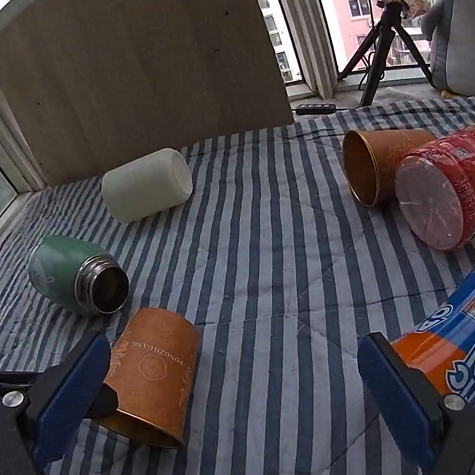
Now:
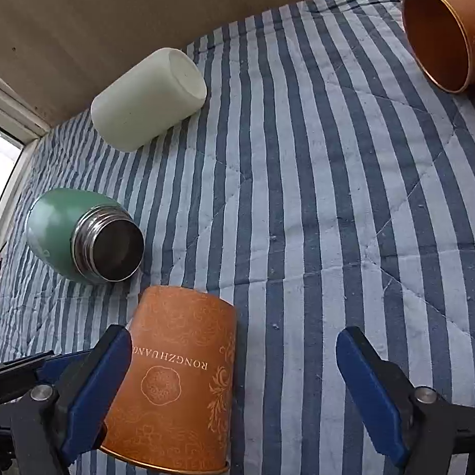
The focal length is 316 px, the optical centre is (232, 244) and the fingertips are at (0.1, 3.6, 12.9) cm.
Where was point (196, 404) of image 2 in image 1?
[173, 387]
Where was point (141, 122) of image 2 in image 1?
[140, 202]
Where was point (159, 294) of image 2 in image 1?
[154, 312]
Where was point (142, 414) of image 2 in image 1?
[138, 384]
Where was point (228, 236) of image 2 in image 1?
[193, 293]
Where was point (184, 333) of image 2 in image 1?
[170, 338]
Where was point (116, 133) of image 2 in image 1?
[119, 206]
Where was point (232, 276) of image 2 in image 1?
[193, 319]
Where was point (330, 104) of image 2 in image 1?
[280, 212]
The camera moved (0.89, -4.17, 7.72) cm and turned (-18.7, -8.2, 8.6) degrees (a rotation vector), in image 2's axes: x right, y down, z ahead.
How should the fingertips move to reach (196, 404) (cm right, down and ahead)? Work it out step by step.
In image 1: (173, 387)
Lens distortion: large, but it mostly cancels out here
With the camera's turn undone = (173, 387) rotated by (18.7, 8.2, -8.6) degrees = (235, 278)
Disparity in y = 278 − 404 = -126 px
Pixels from centre = 278 − 244 = 34 px
Depth = (focal length × move down − pixels from centre × move ahead) ÷ disparity = (316 × (-4.17) − 34 × 7.72) ÷ (-126) = (-1317.72 − 262.48) ÷ (-126) = -1580.2 ÷ (-126) = 12.5 cm
Right of the camera ≈ -1.5 cm
Down from the camera ≈ 7.0 cm
Offset = (right, down, depth) − fingertips = (-1.5, 7.0, 12.5) − (0.1, 3.6, 12.9) = (-1.6, 3.4, -0.4) cm
If I closed now, would that point be between the fingertips? no
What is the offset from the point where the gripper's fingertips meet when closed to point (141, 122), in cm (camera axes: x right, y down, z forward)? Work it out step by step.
In image 1: (140, 202)
Lens distortion: too large to triangulate
Depth ≈ 26.8 cm
Right of the camera ≈ -8.4 cm
Down from the camera ≈ -11.2 cm
Offset = (right, down, depth) − fingertips = (-8.4, -11.2, 26.8) − (0.1, 3.6, 12.9) = (-8.5, -14.8, 13.9) cm
If I closed now, would that point be between the fingertips? no
